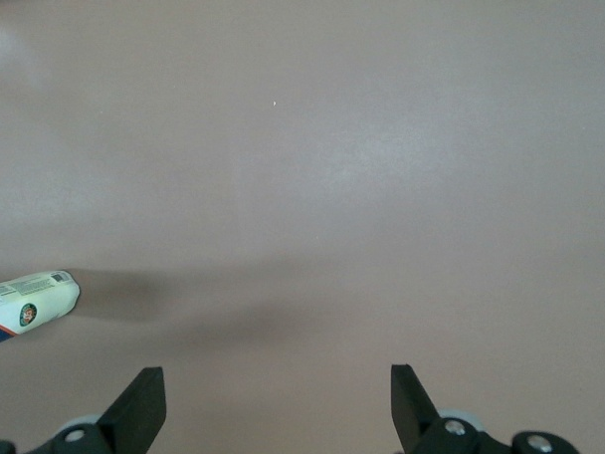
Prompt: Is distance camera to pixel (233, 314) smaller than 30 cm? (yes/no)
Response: No

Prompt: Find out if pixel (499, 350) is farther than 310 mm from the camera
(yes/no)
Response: Yes

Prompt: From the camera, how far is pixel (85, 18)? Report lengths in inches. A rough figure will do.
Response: 23 in

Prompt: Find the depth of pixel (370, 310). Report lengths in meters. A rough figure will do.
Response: 0.59 m

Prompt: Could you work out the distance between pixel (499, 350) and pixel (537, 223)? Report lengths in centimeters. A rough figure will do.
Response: 20 cm

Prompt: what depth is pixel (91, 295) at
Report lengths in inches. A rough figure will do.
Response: 24 in

